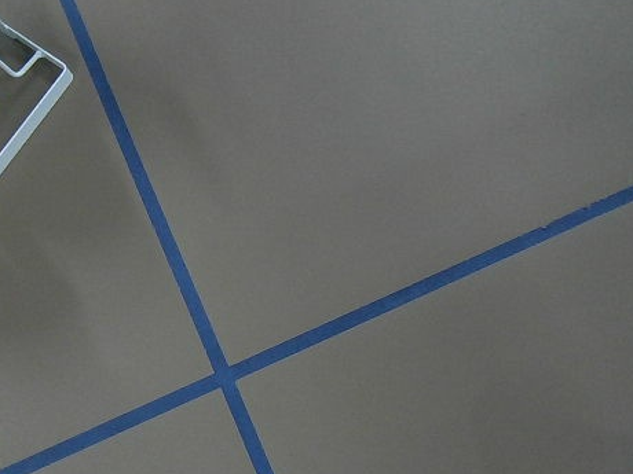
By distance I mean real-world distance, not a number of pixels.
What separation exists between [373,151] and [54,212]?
22.2 centimetres

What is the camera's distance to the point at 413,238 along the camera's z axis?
431 millimetres

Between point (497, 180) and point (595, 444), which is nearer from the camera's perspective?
point (595, 444)

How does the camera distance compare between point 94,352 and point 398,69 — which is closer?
point 94,352

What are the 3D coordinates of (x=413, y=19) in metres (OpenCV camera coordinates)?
(0.069, -0.155, 0.468)

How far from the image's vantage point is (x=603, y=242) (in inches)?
16.98

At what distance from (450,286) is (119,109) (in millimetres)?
259

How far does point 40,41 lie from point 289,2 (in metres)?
0.181

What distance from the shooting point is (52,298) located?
16.55 inches

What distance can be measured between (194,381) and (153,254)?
0.089 m

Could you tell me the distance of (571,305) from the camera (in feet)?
1.382

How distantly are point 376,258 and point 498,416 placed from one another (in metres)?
0.128

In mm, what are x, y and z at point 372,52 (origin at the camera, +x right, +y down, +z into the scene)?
(39, -130, 462)

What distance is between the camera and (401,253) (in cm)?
42.9

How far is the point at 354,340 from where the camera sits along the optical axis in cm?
41.6

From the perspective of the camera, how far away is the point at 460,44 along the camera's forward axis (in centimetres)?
46.4

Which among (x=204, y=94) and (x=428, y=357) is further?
(x=204, y=94)

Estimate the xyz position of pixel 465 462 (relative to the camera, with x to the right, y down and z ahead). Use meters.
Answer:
(0.094, 0.142, 0.398)

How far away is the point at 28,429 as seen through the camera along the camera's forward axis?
40.1 centimetres

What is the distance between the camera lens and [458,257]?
428 mm

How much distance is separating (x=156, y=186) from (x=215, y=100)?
0.241 ft
